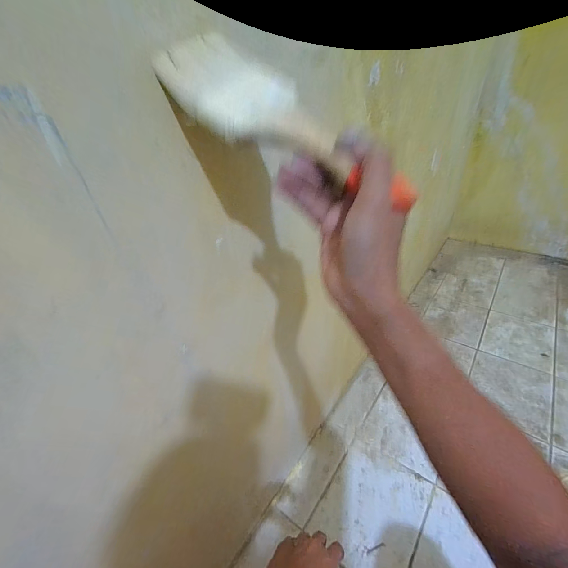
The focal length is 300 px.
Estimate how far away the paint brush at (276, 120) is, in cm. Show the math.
Opposite edges: (160, 52), (412, 208)
Real span parallel to the image plane ~ 21.9 cm
Span in the image = sqrt((412 - 160)**2 + (208 - 52)**2) = 296 px
Distance = focal length * real span / span in the image = 300 * 21.9 / 296 = 22.2 cm
